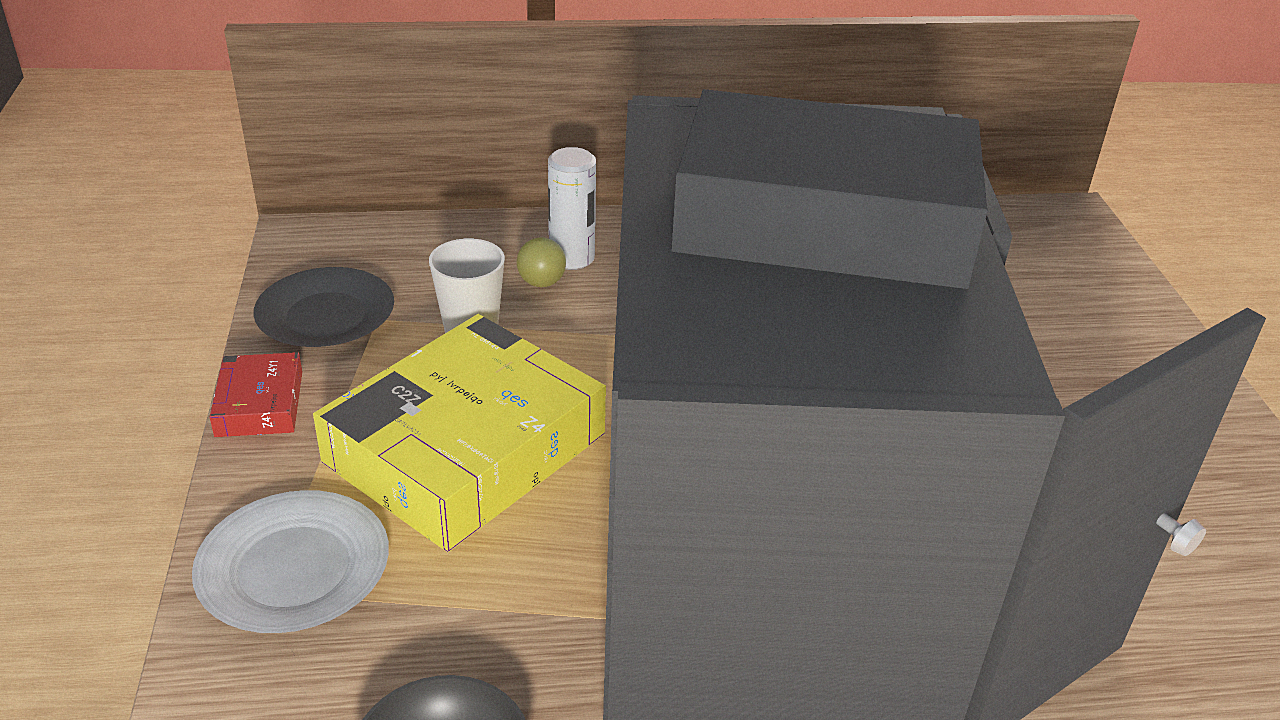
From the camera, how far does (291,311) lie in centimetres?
130.2

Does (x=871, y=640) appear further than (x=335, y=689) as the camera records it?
No

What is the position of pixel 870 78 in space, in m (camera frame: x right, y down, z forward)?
(0.284, -0.346, 1.487)

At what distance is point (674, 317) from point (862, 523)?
17.3cm

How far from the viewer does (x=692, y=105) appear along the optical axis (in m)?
0.987

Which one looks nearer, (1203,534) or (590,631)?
(1203,534)

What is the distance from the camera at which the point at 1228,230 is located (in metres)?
3.031

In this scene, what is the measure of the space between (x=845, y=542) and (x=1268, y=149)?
10.393 ft

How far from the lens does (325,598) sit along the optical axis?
0.989 m

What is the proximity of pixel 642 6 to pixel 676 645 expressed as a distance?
9.587ft

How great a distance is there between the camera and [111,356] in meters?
2.480

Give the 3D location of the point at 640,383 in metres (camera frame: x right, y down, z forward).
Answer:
(0.000, 0.014, 0.702)

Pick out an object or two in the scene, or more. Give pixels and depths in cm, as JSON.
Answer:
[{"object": "plate", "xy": [323, 306], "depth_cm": 131.2}, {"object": "can", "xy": [572, 204], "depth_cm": 133.4}]

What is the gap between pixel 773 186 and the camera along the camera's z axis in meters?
0.770

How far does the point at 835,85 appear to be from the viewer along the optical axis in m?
1.488

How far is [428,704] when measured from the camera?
2.949 ft

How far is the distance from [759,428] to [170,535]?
1673 mm
